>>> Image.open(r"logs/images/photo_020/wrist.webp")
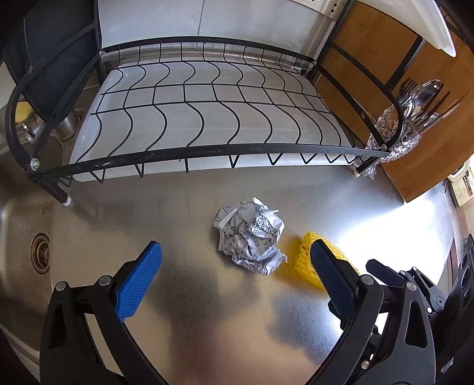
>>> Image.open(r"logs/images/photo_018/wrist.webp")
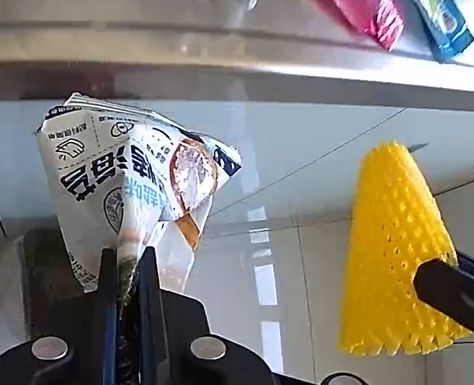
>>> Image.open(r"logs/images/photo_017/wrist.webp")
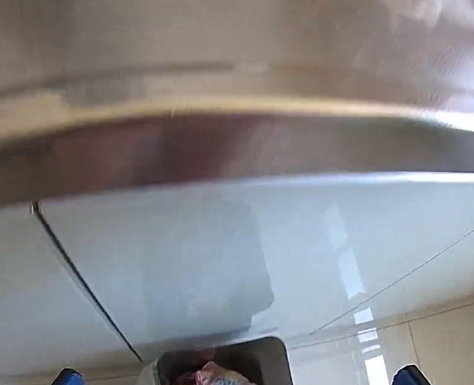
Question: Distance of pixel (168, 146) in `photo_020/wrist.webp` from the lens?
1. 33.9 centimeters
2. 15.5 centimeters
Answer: 2

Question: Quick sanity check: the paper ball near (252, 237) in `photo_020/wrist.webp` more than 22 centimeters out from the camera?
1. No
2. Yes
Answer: 1

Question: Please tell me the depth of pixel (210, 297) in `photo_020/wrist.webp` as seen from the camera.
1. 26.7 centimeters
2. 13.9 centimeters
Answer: 2

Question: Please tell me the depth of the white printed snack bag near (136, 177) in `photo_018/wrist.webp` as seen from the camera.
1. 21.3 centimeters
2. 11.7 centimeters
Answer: 2

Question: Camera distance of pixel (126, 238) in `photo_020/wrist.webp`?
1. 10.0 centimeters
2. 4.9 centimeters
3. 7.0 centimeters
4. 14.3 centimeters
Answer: 4

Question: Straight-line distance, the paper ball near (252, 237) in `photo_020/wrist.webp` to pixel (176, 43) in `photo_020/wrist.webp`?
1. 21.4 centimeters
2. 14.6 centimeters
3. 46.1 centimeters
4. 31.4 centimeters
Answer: 4

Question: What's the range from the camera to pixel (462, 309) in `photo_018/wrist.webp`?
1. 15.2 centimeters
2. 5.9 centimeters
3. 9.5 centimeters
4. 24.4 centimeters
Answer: 1

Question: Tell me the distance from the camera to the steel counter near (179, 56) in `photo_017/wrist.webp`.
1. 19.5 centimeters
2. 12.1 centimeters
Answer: 2

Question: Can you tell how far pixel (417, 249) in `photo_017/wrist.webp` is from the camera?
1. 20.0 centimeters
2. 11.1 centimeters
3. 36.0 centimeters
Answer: 3

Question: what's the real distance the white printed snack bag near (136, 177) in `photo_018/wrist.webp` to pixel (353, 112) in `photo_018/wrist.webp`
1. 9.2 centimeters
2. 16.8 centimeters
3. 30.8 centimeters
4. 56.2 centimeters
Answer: 3

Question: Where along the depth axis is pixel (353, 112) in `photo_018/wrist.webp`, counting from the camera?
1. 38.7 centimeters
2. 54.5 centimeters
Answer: 1

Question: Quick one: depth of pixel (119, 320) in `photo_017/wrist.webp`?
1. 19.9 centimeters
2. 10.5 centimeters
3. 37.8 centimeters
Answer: 3

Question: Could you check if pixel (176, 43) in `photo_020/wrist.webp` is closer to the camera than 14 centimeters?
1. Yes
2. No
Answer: 2

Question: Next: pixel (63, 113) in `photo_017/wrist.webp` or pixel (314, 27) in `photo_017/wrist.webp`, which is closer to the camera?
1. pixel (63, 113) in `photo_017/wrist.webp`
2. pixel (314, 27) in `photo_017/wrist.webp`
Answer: 1

